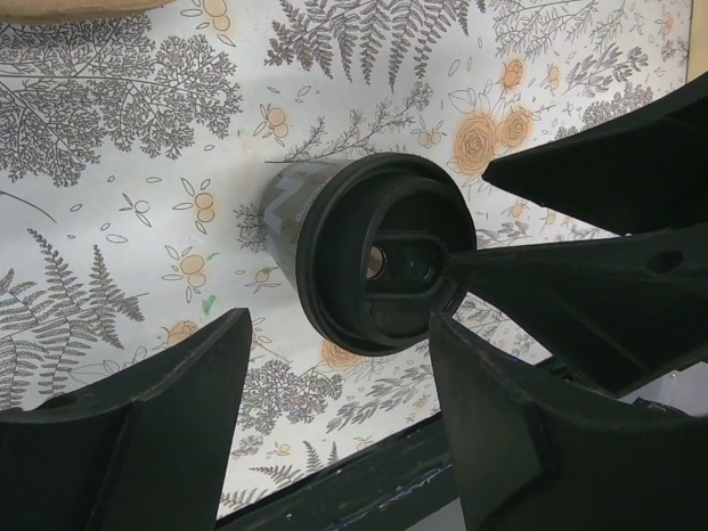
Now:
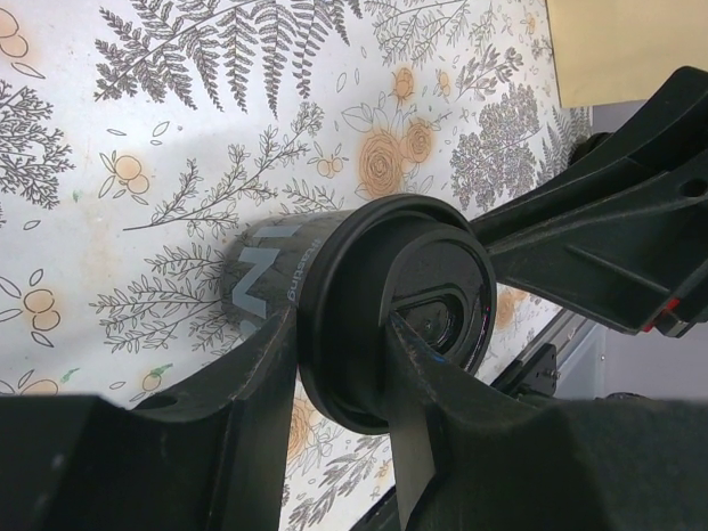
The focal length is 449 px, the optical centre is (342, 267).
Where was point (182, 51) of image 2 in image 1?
[331, 33]
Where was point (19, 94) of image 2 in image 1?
[218, 56]
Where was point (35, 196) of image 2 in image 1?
[215, 128]
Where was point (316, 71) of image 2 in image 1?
[434, 56]
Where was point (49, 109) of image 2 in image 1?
[234, 69]
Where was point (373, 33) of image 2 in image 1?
[492, 26]
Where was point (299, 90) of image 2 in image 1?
[416, 71]
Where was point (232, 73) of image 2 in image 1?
[364, 52]
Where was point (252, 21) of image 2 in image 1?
[389, 11]
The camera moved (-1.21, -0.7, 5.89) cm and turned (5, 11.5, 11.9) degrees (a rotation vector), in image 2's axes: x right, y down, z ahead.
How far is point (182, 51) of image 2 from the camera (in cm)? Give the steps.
Same point in image 1: (331, 33)
Lens distortion: small
With the camera's turn undone = (331, 33) rotated by (-5, -11.5, -11.9) degrees = (198, 90)
Parallax in y = 90 - 51 = 39 px
Pixels from centre = 90 - 267 = -177 px
Depth = (focal length * move down - pixels from centre * move ahead) / parallax = (449 * (-0.7) - (-177) * 5.89) / 39 = (-314.3 - (-1042.53)) / 39 = 728.23 / 39 = 18.7 cm
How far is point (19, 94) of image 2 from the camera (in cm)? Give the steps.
Same point in image 1: (218, 56)
Lens distortion: small
With the camera's turn undone = (218, 56) rotated by (-5, -11.5, -11.9) degrees = (80, 126)
Parallax in x = 80 - 19 = 61 px
Pixels from centre = 80 - 342 = -262 px
Depth = (focal length * move right - pixels from centre * move ahead) / parallax = (449 * (-1.21) - (-262) * 5.89) / 61 = (-543.29 - (-1543.18)) / 61 = 999.89 / 61 = 16.4 cm
